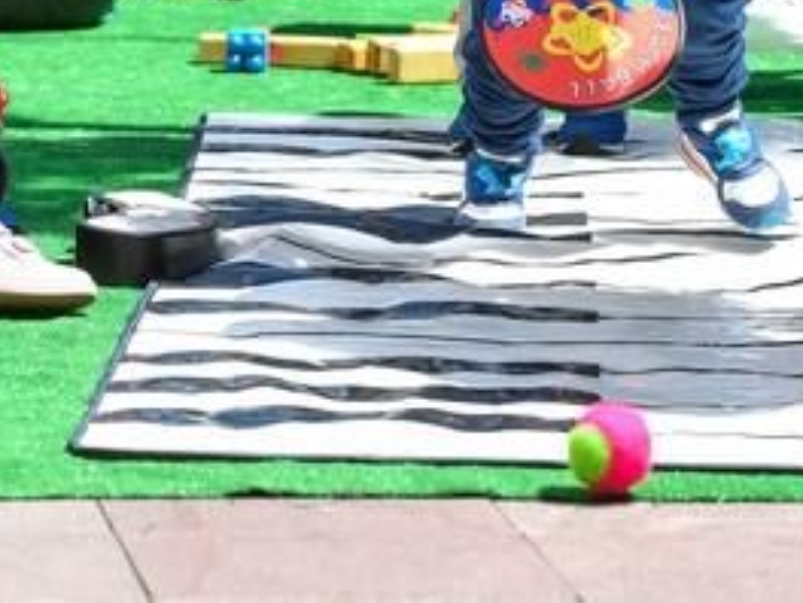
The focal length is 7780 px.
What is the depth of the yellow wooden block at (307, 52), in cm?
1564.1
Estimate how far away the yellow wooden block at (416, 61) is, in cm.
1534.9
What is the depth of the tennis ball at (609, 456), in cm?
926.0
